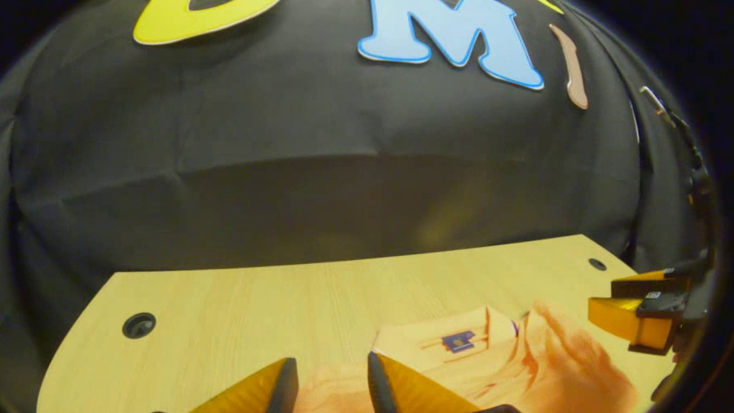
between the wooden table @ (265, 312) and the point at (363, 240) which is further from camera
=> The point at (363, 240).
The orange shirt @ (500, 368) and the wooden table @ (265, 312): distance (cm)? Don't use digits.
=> Twenty-nine centimetres.
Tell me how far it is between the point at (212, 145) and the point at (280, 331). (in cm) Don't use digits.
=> Thirty-one centimetres.
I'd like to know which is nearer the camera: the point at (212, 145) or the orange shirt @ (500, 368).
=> The orange shirt @ (500, 368).
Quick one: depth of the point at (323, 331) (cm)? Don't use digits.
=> Twenty-six centimetres.
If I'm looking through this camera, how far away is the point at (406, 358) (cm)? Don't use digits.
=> Twenty-two centimetres.
